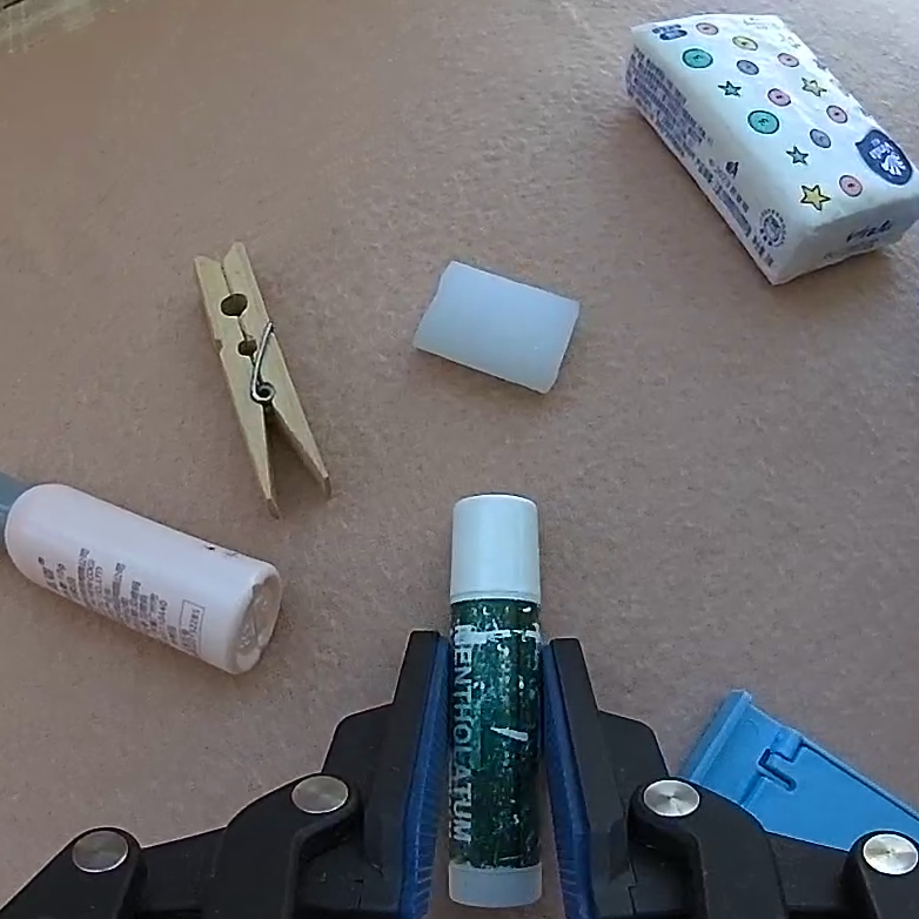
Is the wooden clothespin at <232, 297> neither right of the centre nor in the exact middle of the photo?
Yes
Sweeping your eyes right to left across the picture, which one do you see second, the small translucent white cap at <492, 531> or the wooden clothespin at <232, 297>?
The wooden clothespin
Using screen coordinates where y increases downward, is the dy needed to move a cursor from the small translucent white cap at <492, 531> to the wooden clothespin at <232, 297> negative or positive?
Negative
